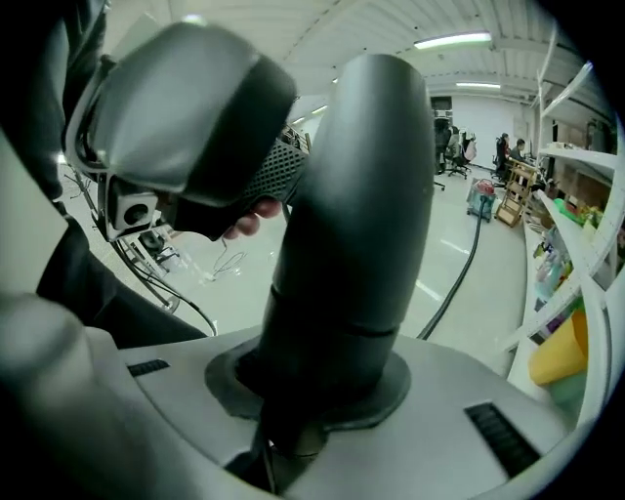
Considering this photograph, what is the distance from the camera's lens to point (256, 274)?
1.32 meters

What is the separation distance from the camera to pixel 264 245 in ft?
5.62

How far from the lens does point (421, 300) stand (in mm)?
775

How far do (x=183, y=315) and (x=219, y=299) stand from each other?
42.7cm

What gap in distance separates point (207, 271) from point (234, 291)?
2.071ft

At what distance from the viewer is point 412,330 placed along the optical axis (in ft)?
2.15

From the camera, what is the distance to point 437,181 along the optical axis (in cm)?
238.4

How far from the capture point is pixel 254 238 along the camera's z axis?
1902mm

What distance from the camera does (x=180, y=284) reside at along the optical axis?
4.751 ft

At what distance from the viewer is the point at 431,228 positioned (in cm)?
130.3

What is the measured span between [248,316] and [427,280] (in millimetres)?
1294

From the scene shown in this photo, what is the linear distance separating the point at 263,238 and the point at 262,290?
864mm

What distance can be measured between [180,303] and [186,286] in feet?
0.82

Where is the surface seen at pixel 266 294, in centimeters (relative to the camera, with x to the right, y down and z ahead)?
(-33.8, 36.9, 111.3)

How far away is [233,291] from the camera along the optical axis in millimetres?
1198

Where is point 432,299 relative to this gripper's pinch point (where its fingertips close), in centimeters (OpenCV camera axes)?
(78.7, 27.6, 64.7)

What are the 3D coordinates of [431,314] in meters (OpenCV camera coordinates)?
(0.719, 0.397, 0.683)

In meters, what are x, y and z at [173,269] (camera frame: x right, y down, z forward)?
(-2.086, 0.331, 1.795)

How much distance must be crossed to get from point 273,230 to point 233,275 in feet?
2.66
